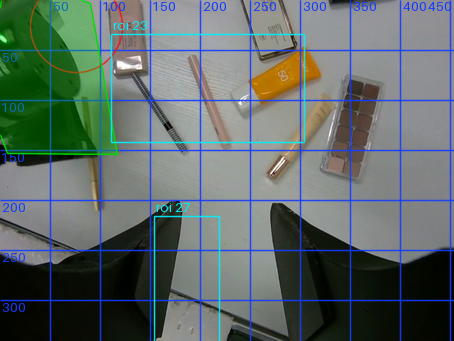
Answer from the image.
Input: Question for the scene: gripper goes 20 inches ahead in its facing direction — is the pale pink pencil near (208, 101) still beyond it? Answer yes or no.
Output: no
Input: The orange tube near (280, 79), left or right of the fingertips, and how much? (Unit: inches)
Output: right by 2.7
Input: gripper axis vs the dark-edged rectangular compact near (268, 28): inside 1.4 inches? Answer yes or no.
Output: no
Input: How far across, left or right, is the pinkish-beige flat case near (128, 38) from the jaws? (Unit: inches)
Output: left by 5.2
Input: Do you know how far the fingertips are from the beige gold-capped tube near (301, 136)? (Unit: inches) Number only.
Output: 8.9
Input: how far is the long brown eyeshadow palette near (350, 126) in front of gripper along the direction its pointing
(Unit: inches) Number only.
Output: 7.6
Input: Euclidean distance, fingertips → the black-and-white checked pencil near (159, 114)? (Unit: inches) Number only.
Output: 9.8
